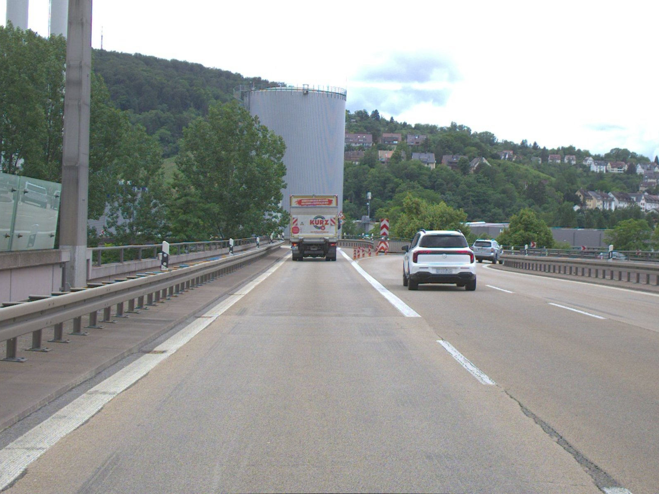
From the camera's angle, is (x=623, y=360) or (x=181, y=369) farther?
(x=623, y=360)

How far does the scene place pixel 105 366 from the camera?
14.9 m

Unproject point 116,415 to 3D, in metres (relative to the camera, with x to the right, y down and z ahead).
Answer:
(-1.72, 1.36, 11.43)

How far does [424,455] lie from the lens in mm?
9593

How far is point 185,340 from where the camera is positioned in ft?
64.7

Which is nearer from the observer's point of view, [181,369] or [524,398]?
[524,398]

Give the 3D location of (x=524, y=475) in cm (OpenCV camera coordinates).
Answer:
(122, 142, 882)

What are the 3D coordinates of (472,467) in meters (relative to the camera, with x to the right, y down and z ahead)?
(0.93, 1.42, 9.15)

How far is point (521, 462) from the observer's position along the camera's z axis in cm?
927

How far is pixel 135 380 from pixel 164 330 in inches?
240

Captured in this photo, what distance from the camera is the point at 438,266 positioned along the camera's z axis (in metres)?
37.6

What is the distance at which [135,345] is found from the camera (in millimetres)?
17687

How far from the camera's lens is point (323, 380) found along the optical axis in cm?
1458

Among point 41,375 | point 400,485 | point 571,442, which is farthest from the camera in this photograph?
point 41,375

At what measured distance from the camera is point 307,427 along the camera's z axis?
10995 millimetres

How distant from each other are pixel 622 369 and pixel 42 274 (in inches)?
335

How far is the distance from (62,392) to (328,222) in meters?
62.0

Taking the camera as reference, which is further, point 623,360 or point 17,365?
point 623,360

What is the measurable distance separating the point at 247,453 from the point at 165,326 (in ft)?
39.2

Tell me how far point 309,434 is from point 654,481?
283cm

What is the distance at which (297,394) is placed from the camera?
13.2 m

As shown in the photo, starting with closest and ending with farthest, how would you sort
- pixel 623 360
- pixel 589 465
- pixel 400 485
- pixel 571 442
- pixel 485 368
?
pixel 400 485 → pixel 589 465 → pixel 571 442 → pixel 485 368 → pixel 623 360

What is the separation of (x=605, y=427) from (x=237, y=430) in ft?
9.47
